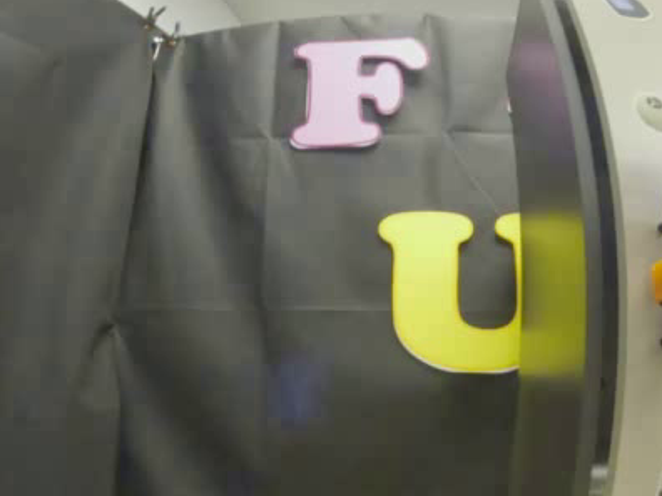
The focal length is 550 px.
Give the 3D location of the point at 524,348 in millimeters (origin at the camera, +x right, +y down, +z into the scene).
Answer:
(284, 154, 735)

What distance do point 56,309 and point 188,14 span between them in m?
1.921

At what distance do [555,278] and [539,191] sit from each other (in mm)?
164

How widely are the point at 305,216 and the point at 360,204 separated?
0.347ft

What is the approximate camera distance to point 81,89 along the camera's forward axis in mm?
1005

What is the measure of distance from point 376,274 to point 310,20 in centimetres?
76.1

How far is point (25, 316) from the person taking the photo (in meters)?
0.787

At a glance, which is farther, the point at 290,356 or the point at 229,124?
the point at 229,124

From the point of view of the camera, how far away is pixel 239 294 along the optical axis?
0.976 m

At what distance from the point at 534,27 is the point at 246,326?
0.731 meters

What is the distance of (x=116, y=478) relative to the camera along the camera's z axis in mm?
887

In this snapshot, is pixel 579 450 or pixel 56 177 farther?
pixel 56 177

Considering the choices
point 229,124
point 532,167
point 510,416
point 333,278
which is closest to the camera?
point 532,167

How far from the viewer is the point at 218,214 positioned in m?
1.039

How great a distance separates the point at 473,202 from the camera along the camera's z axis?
965mm

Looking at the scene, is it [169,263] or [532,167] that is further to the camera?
[169,263]

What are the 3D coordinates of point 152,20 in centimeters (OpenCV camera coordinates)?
(-44.6, -72.6, 127.0)

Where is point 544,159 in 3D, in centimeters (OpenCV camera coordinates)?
(24.9, -13.2, 60.0)

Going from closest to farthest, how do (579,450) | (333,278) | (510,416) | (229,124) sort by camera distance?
(579,450) → (510,416) → (333,278) → (229,124)

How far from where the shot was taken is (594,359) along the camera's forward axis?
1.303ft

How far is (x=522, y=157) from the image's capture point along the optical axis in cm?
77.6

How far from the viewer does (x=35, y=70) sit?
2.881 ft

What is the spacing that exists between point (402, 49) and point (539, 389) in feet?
2.892
